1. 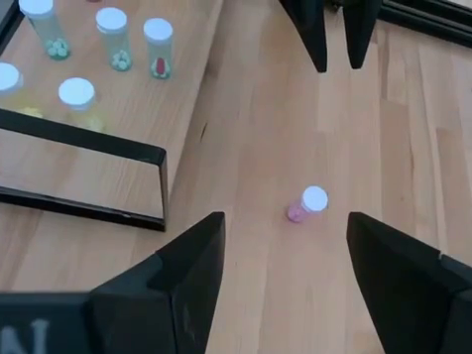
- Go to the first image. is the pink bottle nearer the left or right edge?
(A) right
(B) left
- A
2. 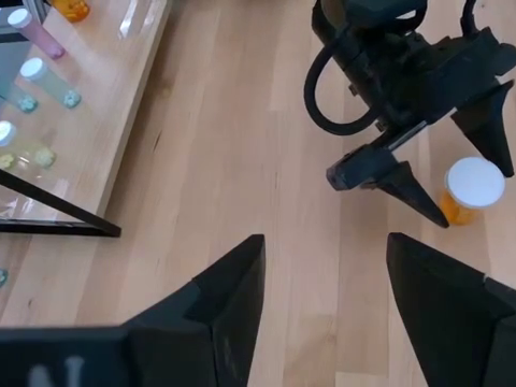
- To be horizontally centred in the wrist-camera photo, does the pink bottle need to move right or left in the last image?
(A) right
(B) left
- A
